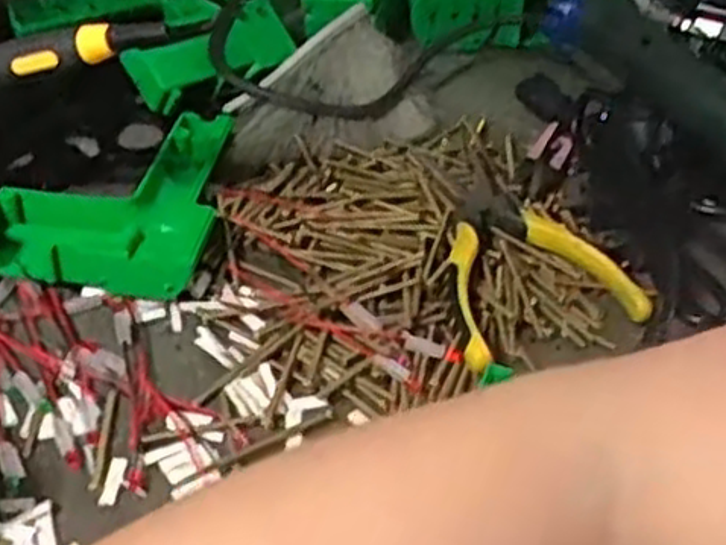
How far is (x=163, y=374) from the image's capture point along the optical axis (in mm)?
486

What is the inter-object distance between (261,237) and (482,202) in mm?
120

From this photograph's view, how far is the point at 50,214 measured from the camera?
54.3 cm

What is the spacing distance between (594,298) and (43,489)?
0.277 meters

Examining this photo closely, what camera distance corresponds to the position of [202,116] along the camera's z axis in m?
0.615

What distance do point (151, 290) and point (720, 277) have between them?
289 mm

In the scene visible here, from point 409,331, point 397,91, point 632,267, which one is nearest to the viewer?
point 409,331

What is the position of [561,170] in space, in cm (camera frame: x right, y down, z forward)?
(11.4, -5.9, 58.5)

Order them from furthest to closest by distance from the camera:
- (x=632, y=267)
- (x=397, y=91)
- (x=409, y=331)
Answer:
(x=397, y=91) > (x=632, y=267) > (x=409, y=331)

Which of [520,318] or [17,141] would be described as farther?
[17,141]

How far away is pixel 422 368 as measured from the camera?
47.6 centimetres

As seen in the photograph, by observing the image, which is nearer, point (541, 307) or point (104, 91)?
point (541, 307)

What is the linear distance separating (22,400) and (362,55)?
0.296 m

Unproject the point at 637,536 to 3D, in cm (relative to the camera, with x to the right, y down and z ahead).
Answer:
(5.4, 5.2, 20.0)

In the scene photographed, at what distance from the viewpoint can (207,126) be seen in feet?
1.986

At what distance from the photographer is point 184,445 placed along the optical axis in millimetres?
450

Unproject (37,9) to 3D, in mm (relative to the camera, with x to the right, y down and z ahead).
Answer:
(-215, -174, 669)

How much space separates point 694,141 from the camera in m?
0.564

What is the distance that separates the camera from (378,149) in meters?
0.593

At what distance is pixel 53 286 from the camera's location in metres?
0.522

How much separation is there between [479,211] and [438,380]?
0.100 metres

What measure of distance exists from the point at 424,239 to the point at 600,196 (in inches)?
4.30

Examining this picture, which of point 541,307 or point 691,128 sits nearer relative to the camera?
point 541,307
